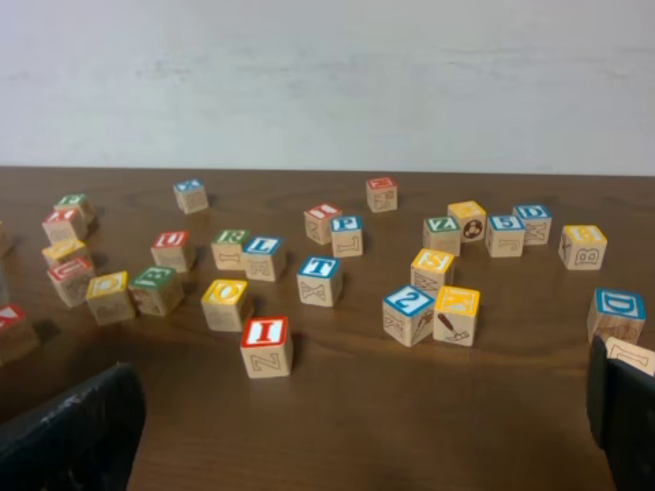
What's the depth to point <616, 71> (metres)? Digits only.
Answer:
0.483
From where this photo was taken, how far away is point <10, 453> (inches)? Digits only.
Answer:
2.6
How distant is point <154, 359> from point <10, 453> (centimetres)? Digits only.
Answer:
29.7
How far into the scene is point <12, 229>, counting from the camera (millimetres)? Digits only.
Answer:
564
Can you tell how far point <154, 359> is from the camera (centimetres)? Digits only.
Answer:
34.6
